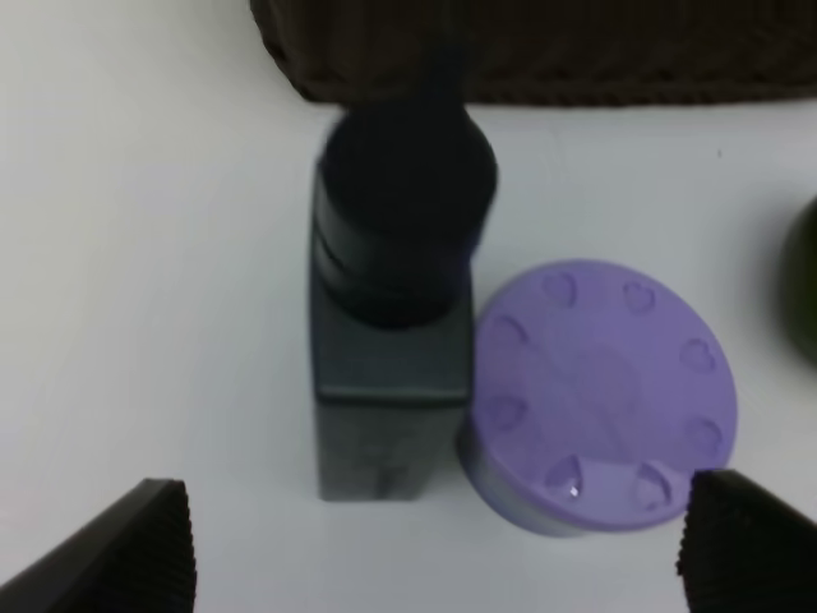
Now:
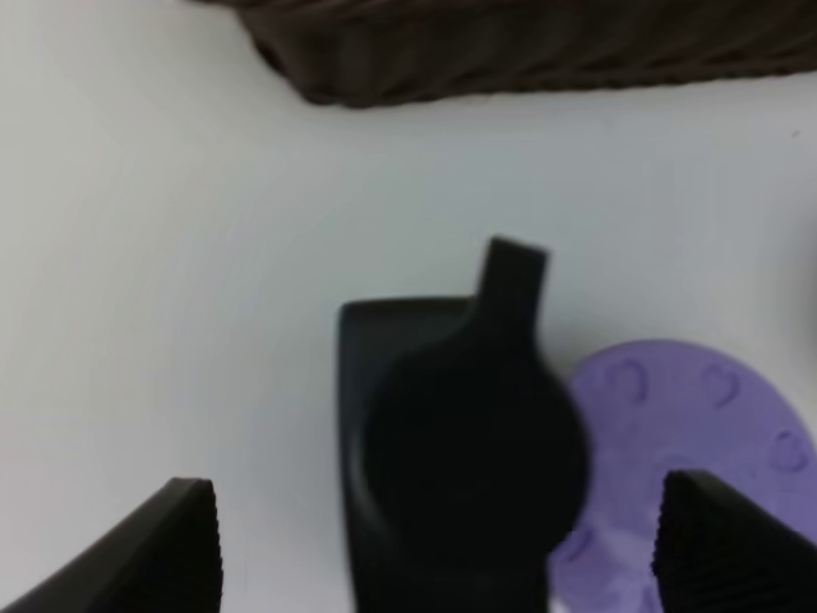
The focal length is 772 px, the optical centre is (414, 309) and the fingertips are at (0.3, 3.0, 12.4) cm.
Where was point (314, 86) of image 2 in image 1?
[309, 73]
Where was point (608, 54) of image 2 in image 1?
[555, 62]
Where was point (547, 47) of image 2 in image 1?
[500, 51]
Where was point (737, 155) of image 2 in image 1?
[670, 165]
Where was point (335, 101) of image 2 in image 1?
[324, 97]
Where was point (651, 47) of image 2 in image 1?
[592, 64]
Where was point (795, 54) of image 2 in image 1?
[717, 77]
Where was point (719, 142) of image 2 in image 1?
[655, 154]
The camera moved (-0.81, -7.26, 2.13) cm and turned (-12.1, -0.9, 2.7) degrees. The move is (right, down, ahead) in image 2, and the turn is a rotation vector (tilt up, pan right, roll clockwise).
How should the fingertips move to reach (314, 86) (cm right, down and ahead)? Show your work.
Same point in image 1: (309, 73)
Lens distortion: small
Without the rotation = (309, 73) rotated by (12.1, 0.9, -2.7) degrees = (296, -114)
Disparity in y = -114 - 86 = -200 px
Pixels from centre = -114 - 309 = -423 px
Depth = (focal length · move down - pixels from centre · move ahead) / disparity = (772 · (-7.26) - (-423) · 2.13) / (-200) = (-5604.72 - (-900.99)) / (-200) = -4703.73 / (-200) = 23.5 cm
Right of the camera = (x - centre x) · depth / focal length = (314 - 414) · 23.5 / 772 = -3.0 cm
Down from the camera = (y - centre y) · depth / focal length = (86 - 309) · 23.5 / 772 = -6.8 cm
Offset = (right, down, depth) - fingertips = (-3.0, -6.8, 23.5) - (0.3, 3.0, 12.4) = (-3.3, -9.8, 11.1) cm
Between the fingers? no
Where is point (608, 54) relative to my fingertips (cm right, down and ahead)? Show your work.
Same point in image 1: (555, 62)
Lens distortion: small
Without the rotation = (555, 62) rotated by (12.1, 0.9, -2.7) degrees = (565, -143)
Disparity in y = -143 - 54 = -197 px
Pixels from centre = -143 - 309 = -452 px
Depth = (focal length · move down - pixels from centre · move ahead) / disparity = (772 · (-7.26) - (-452) · 2.13) / (-197) = (-5604.72 - (-962.76)) / (-197) = -4641.96 / (-197) = 23.6 cm
Right of the camera = (x - centre x) · depth / focal length = (608 - 414) · 23.6 / 772 = 5.9 cm
Down from the camera = (y - centre y) · depth / focal length = (54 - 309) · 23.6 / 772 = -7.8 cm
Offset = (right, down, depth) - fingertips = (5.9, -7.8, 23.6) - (0.3, 3.0, 12.4) = (5.6, -10.8, 11.2) cm
Between the fingers? no
